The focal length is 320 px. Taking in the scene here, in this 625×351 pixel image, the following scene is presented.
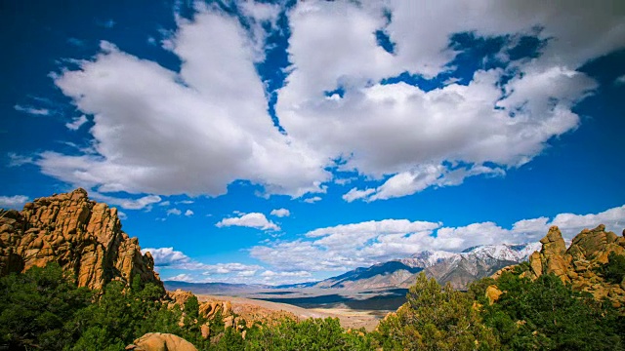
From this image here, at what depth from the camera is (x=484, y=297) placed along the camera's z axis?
6162cm

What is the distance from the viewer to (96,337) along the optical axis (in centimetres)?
3394

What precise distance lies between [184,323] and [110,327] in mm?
24029

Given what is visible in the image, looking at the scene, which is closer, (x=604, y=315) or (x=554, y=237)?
(x=604, y=315)

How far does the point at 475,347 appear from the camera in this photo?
90.6ft

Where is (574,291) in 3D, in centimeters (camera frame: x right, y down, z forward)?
(4662, 2058, 5606)

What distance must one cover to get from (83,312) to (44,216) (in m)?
31.0

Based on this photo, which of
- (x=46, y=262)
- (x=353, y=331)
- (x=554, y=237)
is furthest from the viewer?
(x=554, y=237)

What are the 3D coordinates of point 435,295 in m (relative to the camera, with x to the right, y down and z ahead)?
(11.82, 11.63, 30.41)

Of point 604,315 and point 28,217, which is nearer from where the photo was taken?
point 604,315

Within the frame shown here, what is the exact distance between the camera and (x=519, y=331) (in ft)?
140

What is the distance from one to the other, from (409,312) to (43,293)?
4469 cm

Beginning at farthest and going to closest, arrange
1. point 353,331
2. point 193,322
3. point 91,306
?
point 193,322 > point 91,306 > point 353,331

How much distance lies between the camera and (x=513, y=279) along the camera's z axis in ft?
215

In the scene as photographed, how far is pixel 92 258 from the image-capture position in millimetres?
60594

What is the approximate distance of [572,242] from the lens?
253 feet

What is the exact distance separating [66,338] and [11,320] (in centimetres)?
572

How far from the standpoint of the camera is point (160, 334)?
35938 mm

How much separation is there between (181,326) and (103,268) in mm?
19033

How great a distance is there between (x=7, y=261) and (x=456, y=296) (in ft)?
201

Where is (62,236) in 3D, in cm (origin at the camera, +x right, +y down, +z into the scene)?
(-4605, 1126, 5819)

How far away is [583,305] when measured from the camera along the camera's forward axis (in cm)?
4475

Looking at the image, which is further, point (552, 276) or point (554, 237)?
point (554, 237)
